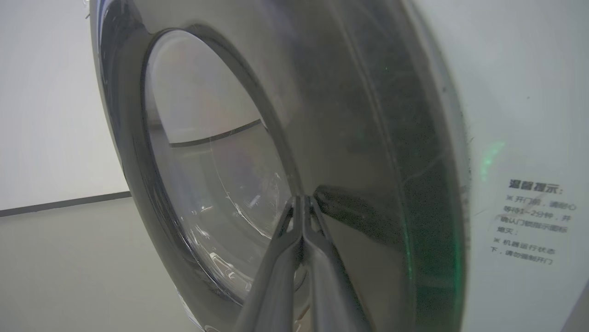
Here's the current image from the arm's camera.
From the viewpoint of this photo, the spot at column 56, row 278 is 29.6 in away.
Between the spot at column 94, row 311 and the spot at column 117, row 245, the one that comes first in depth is the spot at column 94, row 311.
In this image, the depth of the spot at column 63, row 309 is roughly 25.4 in.
